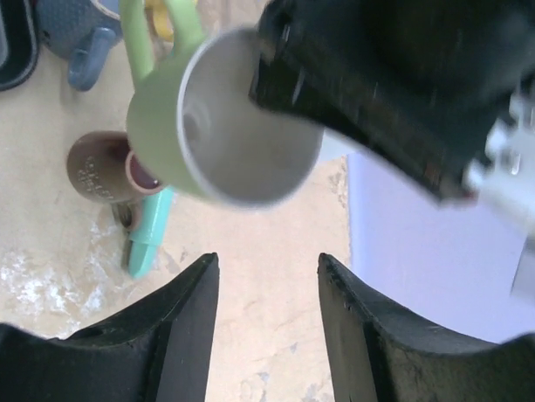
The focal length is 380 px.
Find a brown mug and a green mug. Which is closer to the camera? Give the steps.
Brown mug: at (111, 179), depth ≈ 29.7 cm
Green mug: at (232, 152), depth ≈ 20.9 cm
Compare the depths: 20.9 < 29.7
Closer to the camera: green mug
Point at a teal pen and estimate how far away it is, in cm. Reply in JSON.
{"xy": [147, 236], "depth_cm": 36.6}
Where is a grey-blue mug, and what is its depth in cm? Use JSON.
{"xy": [80, 32], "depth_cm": 28.2}
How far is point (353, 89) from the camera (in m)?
0.119
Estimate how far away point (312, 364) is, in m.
0.645
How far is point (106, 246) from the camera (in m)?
0.367
